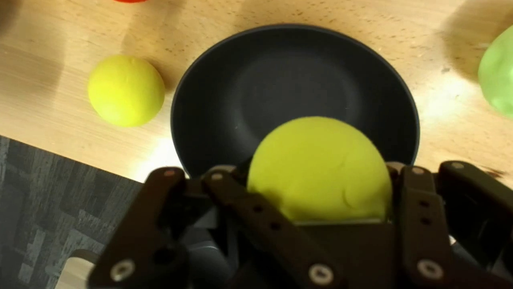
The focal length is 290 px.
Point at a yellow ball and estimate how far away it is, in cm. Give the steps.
Position in the image: (125, 88)
Edges: (119, 125), (133, 57)
Size in the image = √((133 − 119)² + (125 − 57)²) = 69 px
True size ≈ 5.8 cm
Distance = focal length × true size / size in the image = 290 × 5.8 / 69 = 24.4 cm
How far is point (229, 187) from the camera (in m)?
0.108
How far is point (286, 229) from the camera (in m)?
0.079
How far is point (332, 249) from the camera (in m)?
0.082
